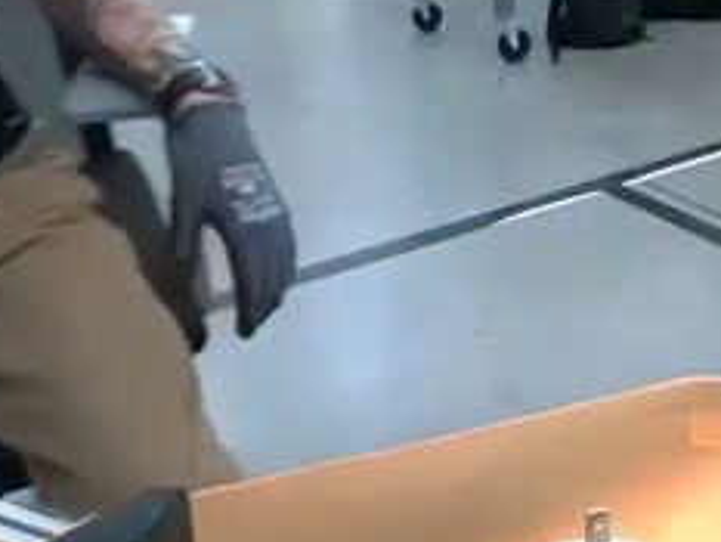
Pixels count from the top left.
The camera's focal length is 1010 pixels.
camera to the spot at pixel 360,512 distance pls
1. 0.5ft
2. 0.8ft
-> 2
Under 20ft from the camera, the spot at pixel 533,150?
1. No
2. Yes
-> 2
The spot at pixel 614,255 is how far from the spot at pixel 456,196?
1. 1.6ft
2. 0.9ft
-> 1
